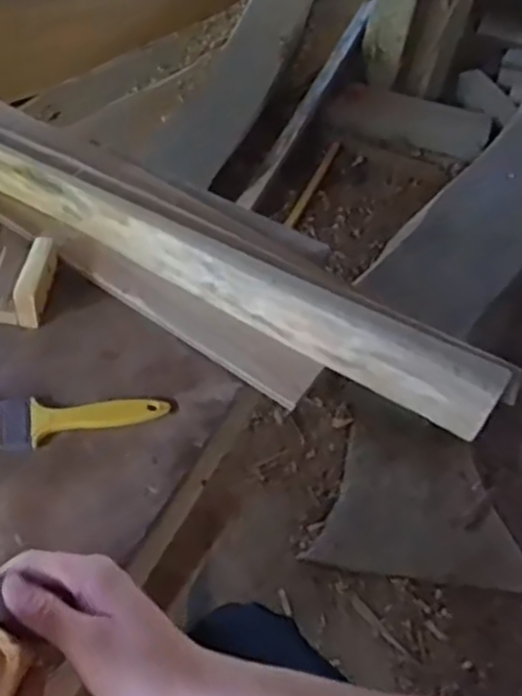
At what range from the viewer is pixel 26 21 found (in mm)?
1956

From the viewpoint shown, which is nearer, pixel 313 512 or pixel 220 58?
pixel 313 512

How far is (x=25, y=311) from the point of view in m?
0.62

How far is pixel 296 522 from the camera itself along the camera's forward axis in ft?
4.52

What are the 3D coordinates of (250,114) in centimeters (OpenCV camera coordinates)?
(-2.8, -66.1, 192.3)

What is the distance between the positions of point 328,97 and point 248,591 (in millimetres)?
1330

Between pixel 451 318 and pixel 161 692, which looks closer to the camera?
pixel 161 692

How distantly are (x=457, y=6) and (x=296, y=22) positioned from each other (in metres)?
0.46

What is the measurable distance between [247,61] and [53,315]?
149.6 cm

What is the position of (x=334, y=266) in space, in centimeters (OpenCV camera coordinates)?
(17.5, -20.5, 175.0)

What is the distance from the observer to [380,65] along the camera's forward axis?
2.13 m

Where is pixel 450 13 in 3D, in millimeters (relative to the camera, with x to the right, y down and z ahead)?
(540, -960, 1980)

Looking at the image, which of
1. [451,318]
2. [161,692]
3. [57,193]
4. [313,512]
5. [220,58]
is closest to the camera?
[161,692]

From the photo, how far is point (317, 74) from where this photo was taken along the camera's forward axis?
2140 mm

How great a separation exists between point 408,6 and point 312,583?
158.9 centimetres

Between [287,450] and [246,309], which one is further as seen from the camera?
[287,450]

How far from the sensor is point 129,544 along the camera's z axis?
0.56m

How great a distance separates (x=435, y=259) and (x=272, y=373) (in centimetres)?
125.3

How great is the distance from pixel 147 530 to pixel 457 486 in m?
0.96

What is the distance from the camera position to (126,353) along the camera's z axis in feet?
2.10

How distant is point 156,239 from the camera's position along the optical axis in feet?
2.17

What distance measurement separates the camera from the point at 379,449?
1461 mm

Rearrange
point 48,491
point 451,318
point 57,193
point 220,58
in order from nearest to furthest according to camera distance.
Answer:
point 48,491 → point 57,193 → point 451,318 → point 220,58
